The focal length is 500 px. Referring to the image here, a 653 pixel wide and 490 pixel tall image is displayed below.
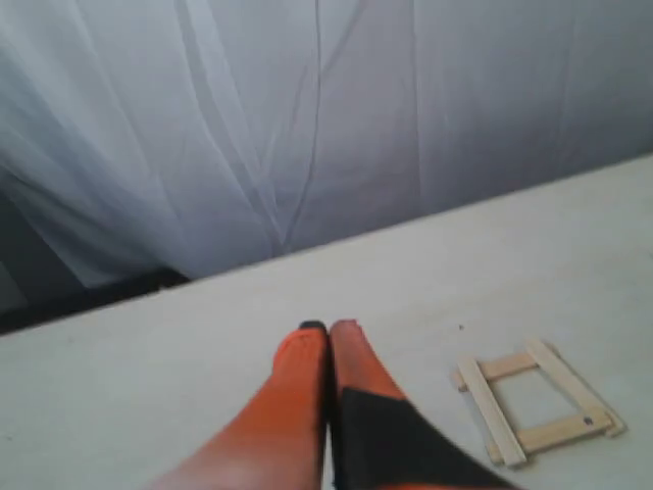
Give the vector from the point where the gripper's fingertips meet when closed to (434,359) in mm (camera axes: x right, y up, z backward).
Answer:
(116, -116, -423)

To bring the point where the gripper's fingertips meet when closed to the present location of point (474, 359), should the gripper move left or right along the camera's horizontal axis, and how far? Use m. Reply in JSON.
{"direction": "right", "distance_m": 0.158}

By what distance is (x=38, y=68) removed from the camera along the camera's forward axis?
618mm

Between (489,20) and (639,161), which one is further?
(639,161)

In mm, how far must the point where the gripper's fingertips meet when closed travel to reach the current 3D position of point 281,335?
487

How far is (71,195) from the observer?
0.782 m

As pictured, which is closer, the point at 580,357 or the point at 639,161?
the point at 580,357

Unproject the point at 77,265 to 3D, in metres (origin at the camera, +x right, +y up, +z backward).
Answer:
(-0.470, -0.083, -0.961)

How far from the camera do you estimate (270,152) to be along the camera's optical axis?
75.9cm

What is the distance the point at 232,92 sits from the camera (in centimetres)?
69.0

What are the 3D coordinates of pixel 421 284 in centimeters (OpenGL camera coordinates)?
(12.3, -7.9, -63.7)

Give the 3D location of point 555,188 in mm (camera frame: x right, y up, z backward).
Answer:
(355, 52, -778)

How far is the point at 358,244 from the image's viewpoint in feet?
2.339

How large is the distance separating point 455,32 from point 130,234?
59.9cm

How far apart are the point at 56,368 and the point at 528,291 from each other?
0.563m

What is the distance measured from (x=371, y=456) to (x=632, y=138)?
3.441 ft

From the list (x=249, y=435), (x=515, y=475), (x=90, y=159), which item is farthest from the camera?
(x=90, y=159)

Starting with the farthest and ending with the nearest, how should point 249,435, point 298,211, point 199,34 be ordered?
point 298,211, point 199,34, point 249,435

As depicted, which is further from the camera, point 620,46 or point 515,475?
point 620,46

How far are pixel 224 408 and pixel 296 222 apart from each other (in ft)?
1.253

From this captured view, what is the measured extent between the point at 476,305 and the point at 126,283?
27.59 inches

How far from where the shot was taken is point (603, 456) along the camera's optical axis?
44.3 centimetres

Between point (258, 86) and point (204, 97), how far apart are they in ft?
0.246

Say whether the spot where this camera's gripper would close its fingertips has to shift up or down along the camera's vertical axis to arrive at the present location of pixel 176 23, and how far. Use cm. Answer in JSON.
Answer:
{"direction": "up", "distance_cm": 27.5}

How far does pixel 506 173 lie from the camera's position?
0.909m

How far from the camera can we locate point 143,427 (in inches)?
20.26

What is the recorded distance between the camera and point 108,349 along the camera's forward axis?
603mm
